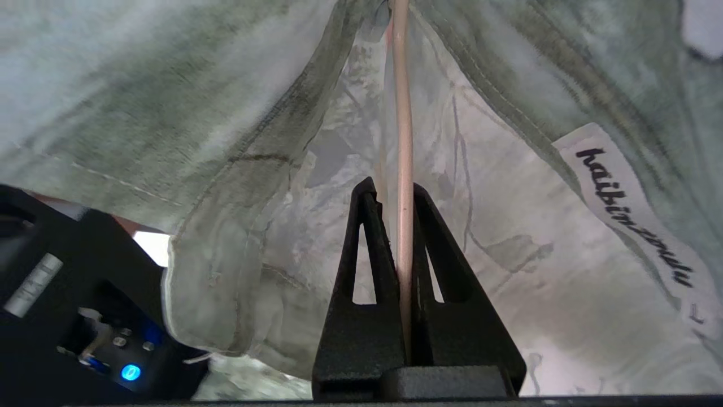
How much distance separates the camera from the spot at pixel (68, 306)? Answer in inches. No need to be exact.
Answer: Looks like 11in.
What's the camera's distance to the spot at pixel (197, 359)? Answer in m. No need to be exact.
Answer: I'd estimate 0.40m.
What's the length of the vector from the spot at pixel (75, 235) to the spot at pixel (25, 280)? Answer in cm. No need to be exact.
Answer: About 4cm apart.
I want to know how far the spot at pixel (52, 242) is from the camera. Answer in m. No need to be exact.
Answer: About 0.26m.
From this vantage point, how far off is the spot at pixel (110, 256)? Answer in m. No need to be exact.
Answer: The camera is 0.31m from the spot at pixel (110, 256).
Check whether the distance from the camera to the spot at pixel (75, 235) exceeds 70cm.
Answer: No
